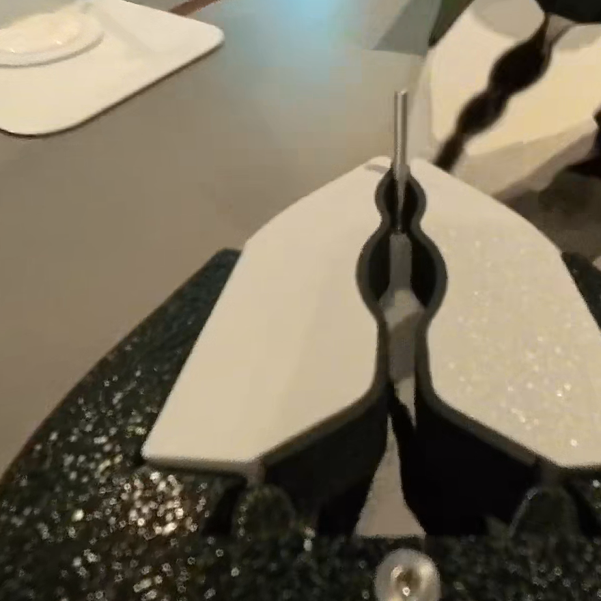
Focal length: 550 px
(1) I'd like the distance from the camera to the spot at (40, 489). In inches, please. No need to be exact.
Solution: About 3 in.
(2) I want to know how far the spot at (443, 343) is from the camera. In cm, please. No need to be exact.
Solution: Roughly 8 cm from the viewpoint.
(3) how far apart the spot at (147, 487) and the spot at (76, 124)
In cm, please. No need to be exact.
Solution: About 33 cm, straight-line.
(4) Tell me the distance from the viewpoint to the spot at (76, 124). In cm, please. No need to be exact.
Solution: The spot at (76, 124) sits about 35 cm away.
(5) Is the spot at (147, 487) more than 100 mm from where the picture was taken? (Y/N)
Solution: N
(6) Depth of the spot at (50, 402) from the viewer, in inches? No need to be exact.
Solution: The spot at (50, 402) sits about 9 in away.
